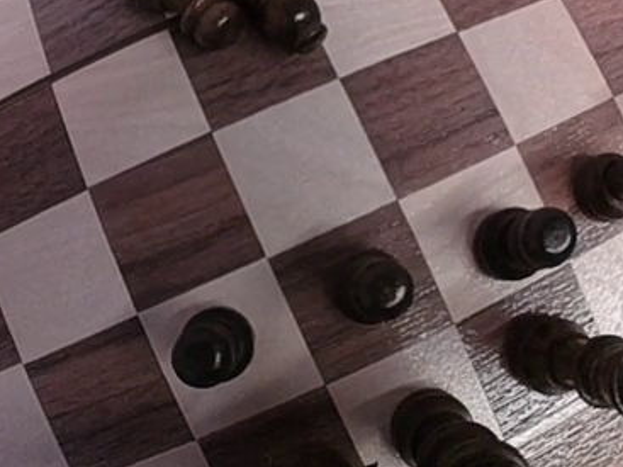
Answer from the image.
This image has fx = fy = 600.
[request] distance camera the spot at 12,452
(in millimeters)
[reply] 122 millimeters
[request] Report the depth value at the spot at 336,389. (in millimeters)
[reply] 125 millimeters
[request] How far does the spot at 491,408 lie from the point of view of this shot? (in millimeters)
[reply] 126 millimeters
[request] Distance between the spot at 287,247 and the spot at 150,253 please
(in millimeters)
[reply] 30 millimeters
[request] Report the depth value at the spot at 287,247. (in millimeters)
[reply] 127 millimeters
